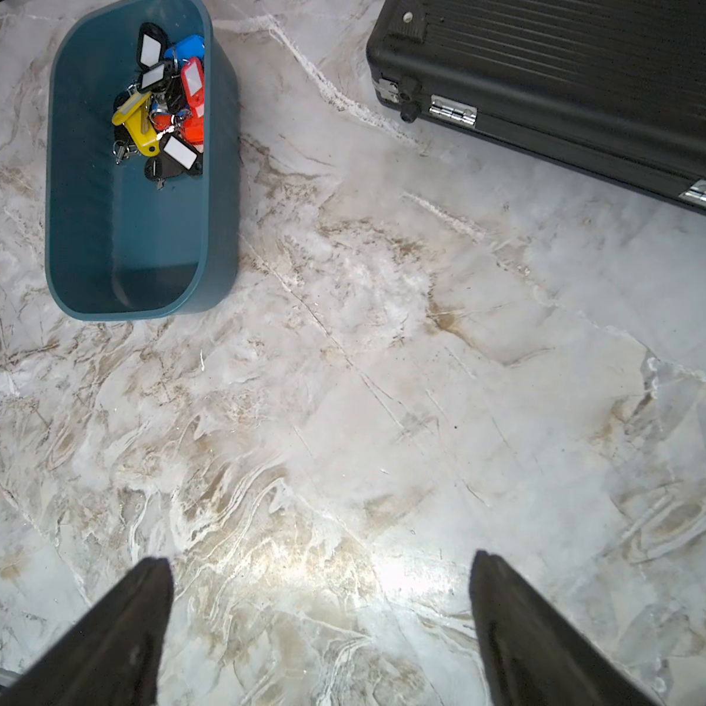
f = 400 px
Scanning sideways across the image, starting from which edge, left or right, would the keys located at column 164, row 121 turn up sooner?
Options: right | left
left
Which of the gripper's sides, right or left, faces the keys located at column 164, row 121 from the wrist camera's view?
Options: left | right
left
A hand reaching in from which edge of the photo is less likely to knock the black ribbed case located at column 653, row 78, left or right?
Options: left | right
left
